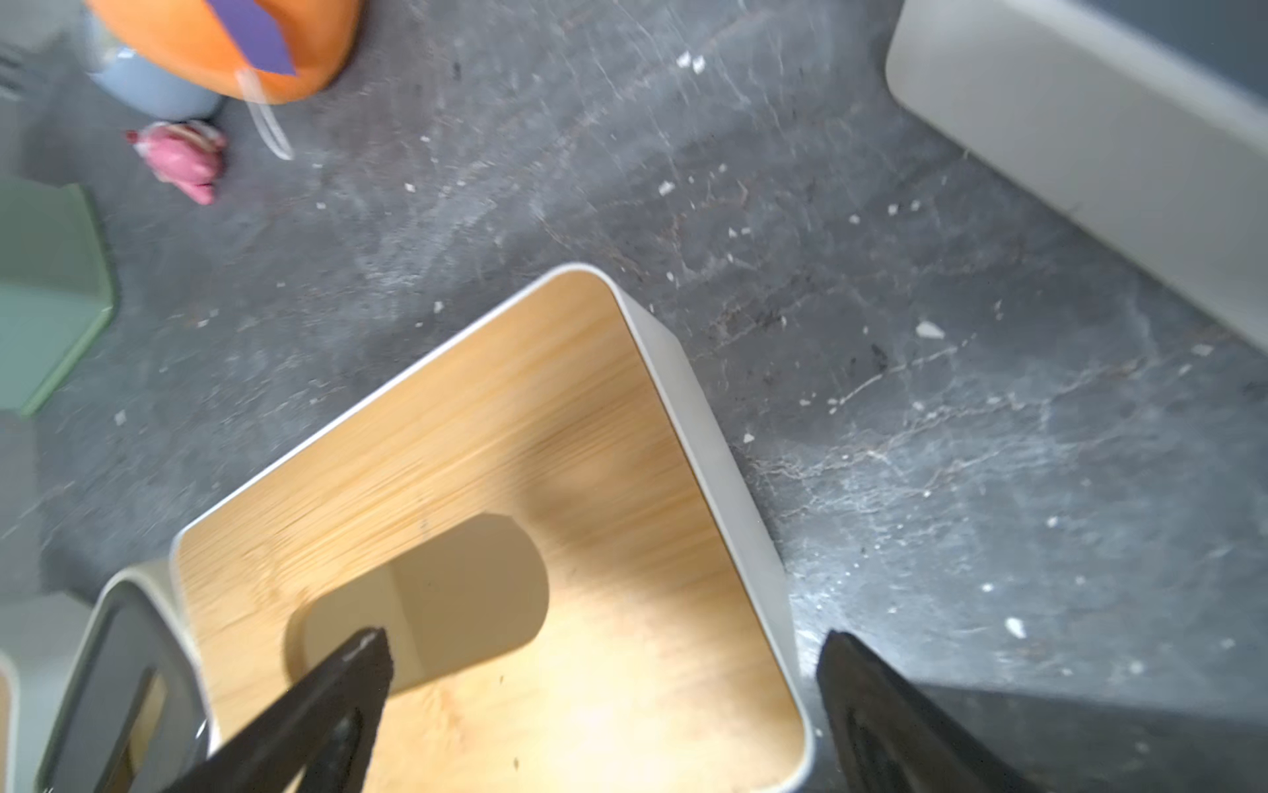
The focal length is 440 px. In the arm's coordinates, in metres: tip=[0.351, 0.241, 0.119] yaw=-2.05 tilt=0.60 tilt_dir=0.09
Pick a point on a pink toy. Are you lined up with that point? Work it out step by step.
Pink toy: at (178, 150)
Where the gripper would land if lowered vertically: (638, 615)
Gap right in the picture ≈ -0.333 m
Gap up in the picture ≈ 0.205 m
Picture right, in the arm's axes = (cos(yaw), sin(yaw)) = (cos(-2.05), sin(-2.05)) = (-0.461, -0.887)
Picture up, in the arm's axes = (-sin(yaw), cos(yaw)) = (0.887, -0.461)
Move = gap right · picture right + gap up · picture up = -0.333 · (-0.461, -0.887) + 0.205 · (0.887, -0.461) = (0.335, 0.201) m
New position = tip + move = (0.351, 0.241) + (0.335, 0.201) = (0.686, 0.442) m
Length of the move = √(0.335² + 0.201²) = 0.391 m
Lined up (within 0.02 m)? 0.391 ≥ 0.02, so no
